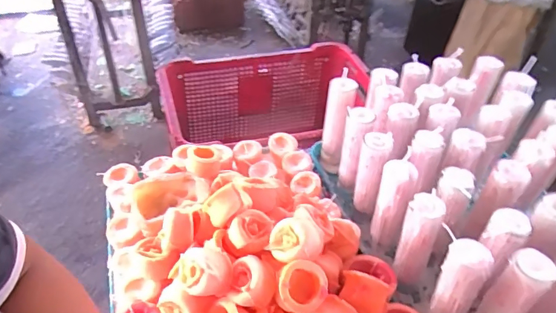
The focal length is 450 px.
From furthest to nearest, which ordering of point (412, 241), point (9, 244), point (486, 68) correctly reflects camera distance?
1. point (486, 68)
2. point (412, 241)
3. point (9, 244)

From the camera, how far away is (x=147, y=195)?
64.4 centimetres

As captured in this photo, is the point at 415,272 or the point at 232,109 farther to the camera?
the point at 232,109

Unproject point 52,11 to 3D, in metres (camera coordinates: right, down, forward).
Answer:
(-0.925, -0.592, 1.828)

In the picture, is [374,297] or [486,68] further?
[486,68]

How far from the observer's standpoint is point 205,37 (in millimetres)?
2796

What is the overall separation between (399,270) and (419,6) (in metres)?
2.078

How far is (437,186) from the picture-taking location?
1.853 ft

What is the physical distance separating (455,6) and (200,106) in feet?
5.619

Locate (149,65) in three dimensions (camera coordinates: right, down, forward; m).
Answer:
(-0.558, -0.392, 1.940)

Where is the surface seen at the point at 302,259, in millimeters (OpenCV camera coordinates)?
(26, 113, 493)

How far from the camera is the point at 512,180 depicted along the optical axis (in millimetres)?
561

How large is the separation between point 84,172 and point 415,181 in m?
1.594

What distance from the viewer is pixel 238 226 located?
53.4 cm

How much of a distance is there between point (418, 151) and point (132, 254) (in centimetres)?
40.5

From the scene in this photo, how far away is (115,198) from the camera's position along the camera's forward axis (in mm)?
670

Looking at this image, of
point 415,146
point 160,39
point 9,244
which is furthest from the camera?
point 160,39

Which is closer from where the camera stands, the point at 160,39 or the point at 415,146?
the point at 415,146

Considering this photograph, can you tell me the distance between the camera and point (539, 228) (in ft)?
1.774

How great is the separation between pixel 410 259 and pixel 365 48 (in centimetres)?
199.5

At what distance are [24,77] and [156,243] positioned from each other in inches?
76.53

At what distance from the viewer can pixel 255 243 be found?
0.522m

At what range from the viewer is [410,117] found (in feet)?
2.145
